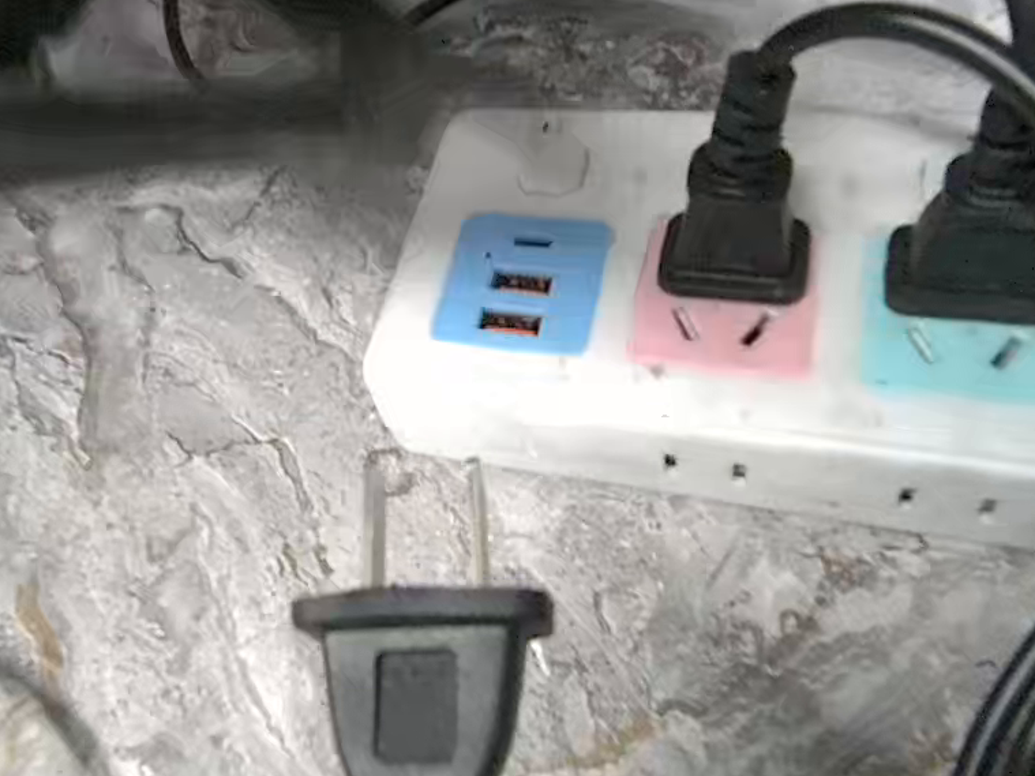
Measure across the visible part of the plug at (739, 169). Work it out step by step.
Real size ≈ 4.6 cm
Edges: (730, 301), (748, 52)
Apparent size = √((748 - 730)² + (301 - 52)²) = 250 px
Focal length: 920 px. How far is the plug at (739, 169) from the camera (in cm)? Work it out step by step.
Distance = focal length · real size / apparent size = 920 · 4.6 / 250 = 16.9 cm
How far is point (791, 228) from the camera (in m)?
0.177
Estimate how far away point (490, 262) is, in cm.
20.2
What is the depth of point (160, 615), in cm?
21.4
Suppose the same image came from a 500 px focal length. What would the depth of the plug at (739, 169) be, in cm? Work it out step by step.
Distance = focal length · real size / apparent size = 500 · 4.6 / 250 = 9.2 cm
